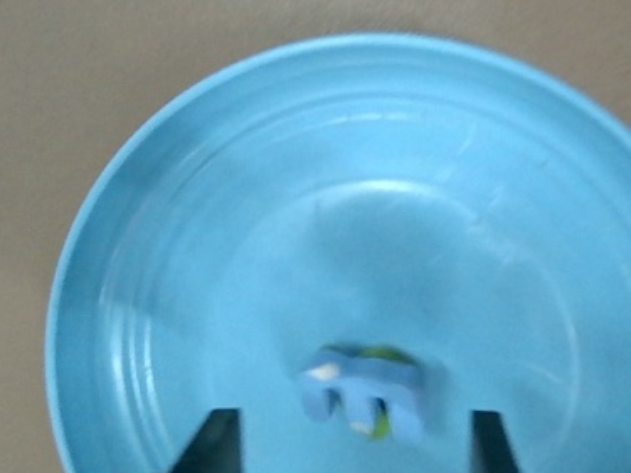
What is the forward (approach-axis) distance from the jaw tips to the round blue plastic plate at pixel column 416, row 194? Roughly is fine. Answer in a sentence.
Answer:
Ignoring sideways offset, the round blue plastic plate at pixel column 416, row 194 is ahead of the fingertips along the gripper's pointing direction by 3 cm.
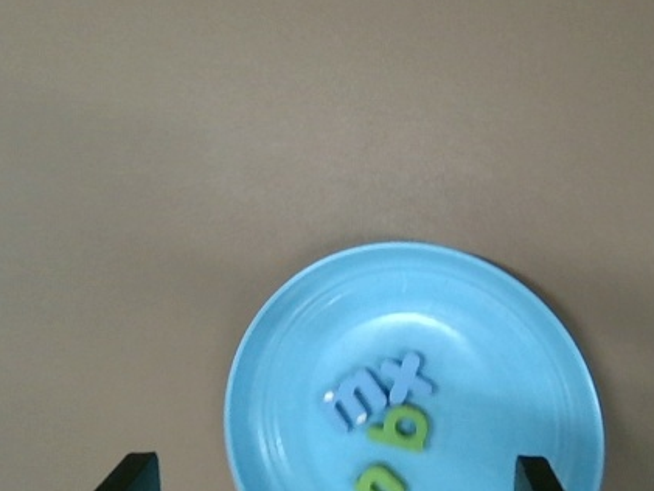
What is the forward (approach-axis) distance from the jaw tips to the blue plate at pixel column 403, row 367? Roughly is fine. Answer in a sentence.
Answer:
Ignoring sideways offset, the blue plate at pixel column 403, row 367 is ahead of the fingertips along the gripper's pointing direction by 16 cm.
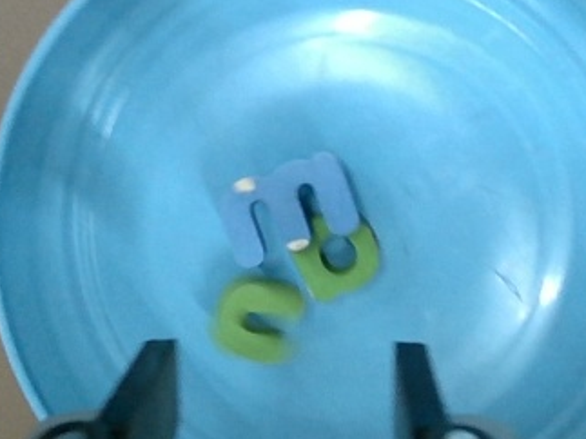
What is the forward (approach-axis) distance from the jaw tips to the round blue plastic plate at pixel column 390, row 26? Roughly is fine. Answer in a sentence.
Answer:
Ignoring sideways offset, the round blue plastic plate at pixel column 390, row 26 is ahead of the fingertips along the gripper's pointing direction by 4 cm.
